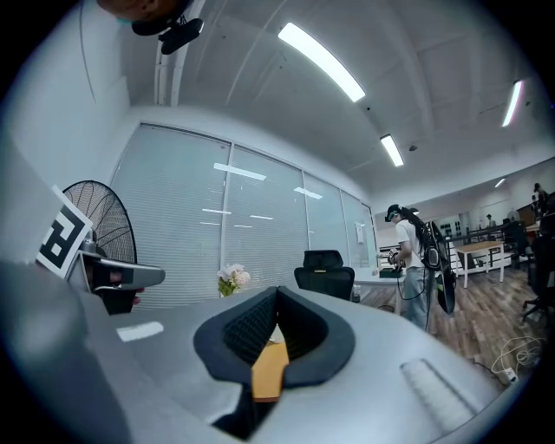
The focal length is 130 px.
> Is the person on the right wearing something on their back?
Yes, the person has a dark pack on their back.
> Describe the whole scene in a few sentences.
This is a wide, fisheye view of an indoor workspace with a grey work surface in front and a dark gripper at the bottom. Behind the surface are large glass panels with blinds, and a person stands on the right near more tables. Long bright lights hang from the ceiling, and the floor on the right looks like wood.
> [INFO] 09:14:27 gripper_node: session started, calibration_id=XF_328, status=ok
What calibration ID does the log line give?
The calibration ID is XF_328.
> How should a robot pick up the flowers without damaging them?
Grip them gently low down by the stems or their holder, keeping clear of the petals.
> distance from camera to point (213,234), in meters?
~1.11 m.
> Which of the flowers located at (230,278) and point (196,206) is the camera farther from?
Point (196,206).
